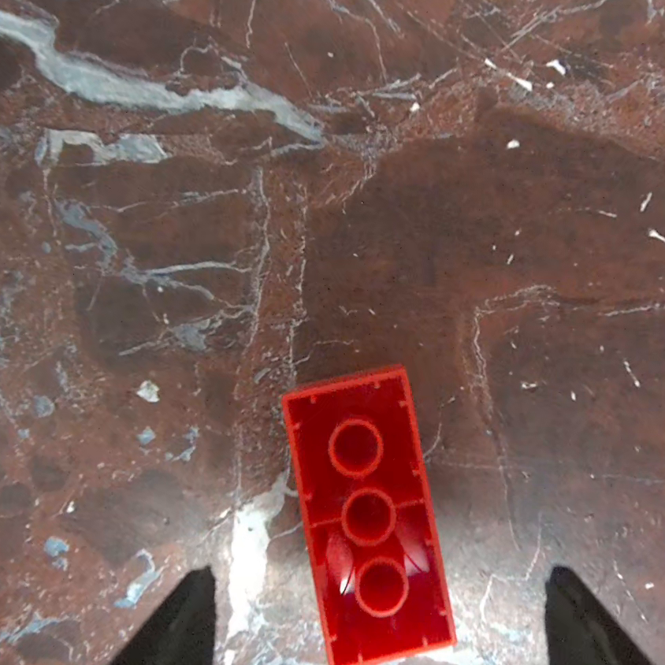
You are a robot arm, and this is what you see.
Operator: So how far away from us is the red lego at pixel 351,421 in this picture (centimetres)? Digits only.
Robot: 13.0
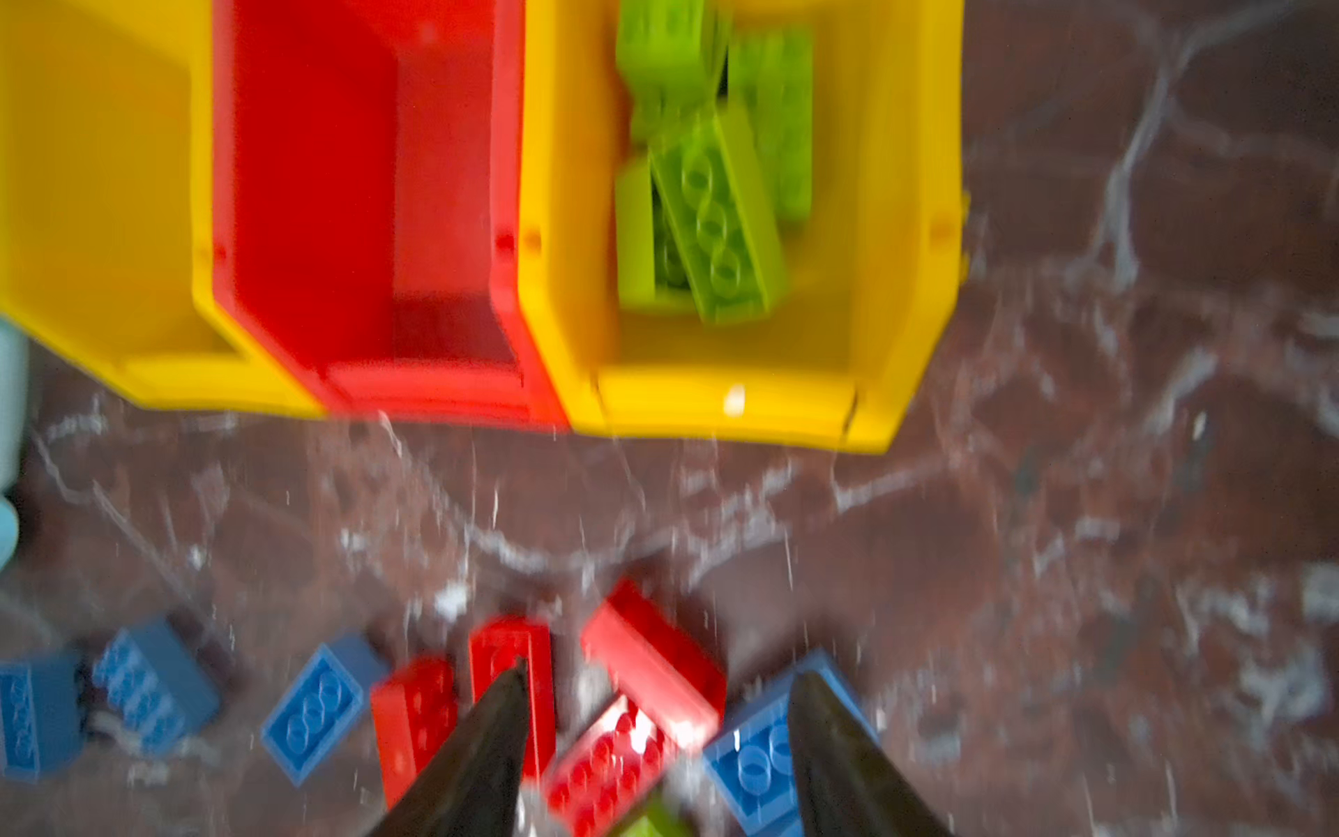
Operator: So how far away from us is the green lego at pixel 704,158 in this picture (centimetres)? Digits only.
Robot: 16.4
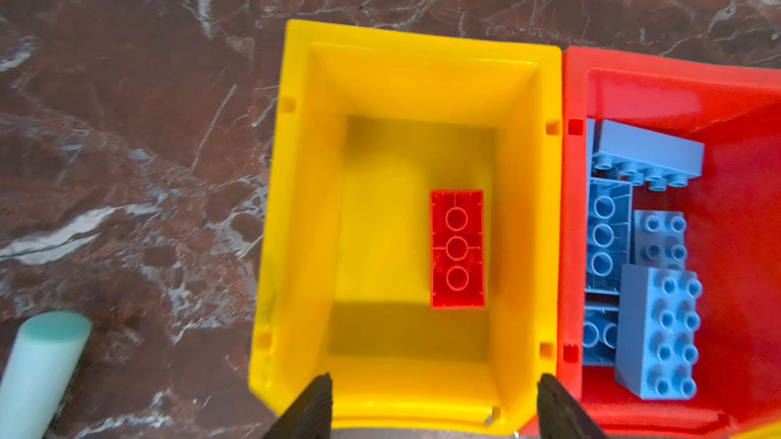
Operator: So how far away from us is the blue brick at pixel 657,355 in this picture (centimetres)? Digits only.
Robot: 16.1
